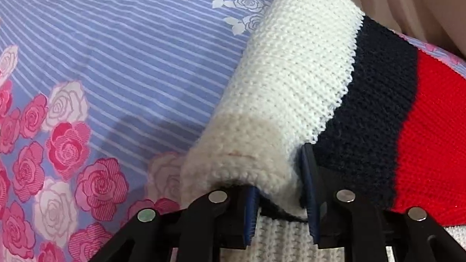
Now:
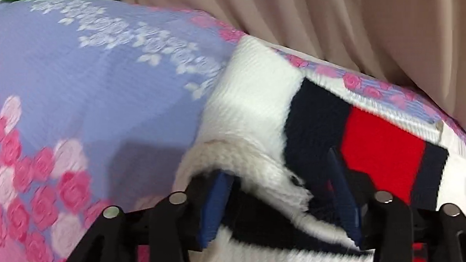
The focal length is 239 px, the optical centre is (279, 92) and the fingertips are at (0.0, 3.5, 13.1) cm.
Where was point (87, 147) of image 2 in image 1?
[90, 90]
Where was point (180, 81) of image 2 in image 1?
[217, 14]
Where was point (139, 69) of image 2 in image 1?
[165, 3]
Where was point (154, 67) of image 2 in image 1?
[184, 0]
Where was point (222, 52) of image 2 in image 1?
out of view
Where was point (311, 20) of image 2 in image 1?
out of view
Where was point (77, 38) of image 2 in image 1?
out of view
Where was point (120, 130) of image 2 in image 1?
[138, 65]
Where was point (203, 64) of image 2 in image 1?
[244, 0]
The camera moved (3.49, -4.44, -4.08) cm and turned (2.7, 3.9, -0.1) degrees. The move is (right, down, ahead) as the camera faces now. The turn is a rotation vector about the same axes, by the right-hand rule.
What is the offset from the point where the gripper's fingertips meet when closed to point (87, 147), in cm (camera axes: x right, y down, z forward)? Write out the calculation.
Same point in image 1: (90, 90)
Lens distortion: too large to triangulate
Depth by eye ≈ 15.1 cm
Right of the camera ≈ -16.5 cm
Down from the camera ≈ 4.7 cm
From the fingertips = (right, down, depth) - fingertips = (-16.5, 4.7, 15.1) - (0.0, 3.5, 13.1) = (-16.5, 1.2, 2.0) cm
Between the fingers? no
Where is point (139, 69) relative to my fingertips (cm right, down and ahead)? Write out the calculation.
Same point in image 1: (165, 3)
Lens distortion: too large to triangulate
Depth by eye ≈ 21.4 cm
Right of the camera ≈ -14.4 cm
Down from the camera ≈ -2.4 cm
From the fingertips = (right, down, depth) - fingertips = (-14.4, -2.4, 21.4) - (0.0, 3.5, 13.1) = (-14.4, -5.9, 8.3) cm
Between the fingers? no
